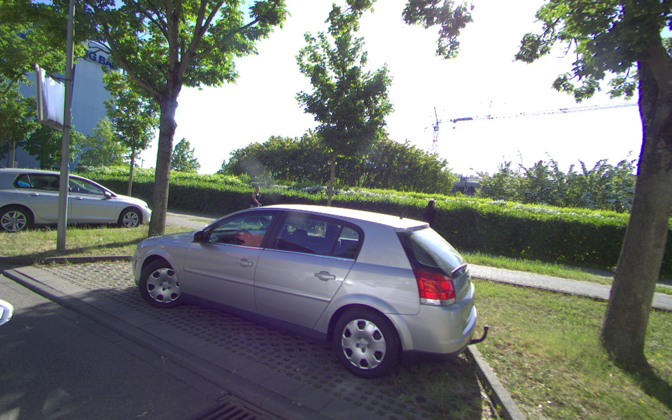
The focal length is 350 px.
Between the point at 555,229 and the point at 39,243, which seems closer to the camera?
the point at 39,243

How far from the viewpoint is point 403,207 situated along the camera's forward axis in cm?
1391

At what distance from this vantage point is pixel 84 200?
9015 mm

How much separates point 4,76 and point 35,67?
864cm

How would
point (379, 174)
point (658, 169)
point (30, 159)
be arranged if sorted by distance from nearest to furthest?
point (658, 169) < point (379, 174) < point (30, 159)

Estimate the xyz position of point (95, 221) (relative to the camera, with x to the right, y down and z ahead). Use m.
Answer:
(-6.51, 0.06, 9.27)

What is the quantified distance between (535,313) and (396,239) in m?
3.66

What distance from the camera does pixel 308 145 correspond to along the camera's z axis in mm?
31301

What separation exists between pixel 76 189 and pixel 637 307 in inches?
449

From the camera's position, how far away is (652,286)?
3.80 m

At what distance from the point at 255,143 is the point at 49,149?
2480cm

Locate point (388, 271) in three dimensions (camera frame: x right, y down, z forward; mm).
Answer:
(460, 452, 3130)

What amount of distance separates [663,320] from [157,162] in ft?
33.7

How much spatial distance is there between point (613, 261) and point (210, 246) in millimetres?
12545

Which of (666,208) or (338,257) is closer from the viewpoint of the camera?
(338,257)

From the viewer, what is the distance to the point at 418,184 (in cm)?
3152

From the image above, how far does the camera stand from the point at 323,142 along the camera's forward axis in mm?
10642

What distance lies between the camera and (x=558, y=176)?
26798 millimetres

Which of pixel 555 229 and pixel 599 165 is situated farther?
pixel 599 165

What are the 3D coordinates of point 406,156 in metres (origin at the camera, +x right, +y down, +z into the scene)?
(6.16, -5.42, 30.99)

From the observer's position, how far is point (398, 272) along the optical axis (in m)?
3.06

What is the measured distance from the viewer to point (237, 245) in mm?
4208

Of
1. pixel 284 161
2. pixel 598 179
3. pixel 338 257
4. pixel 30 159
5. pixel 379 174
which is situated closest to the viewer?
pixel 338 257
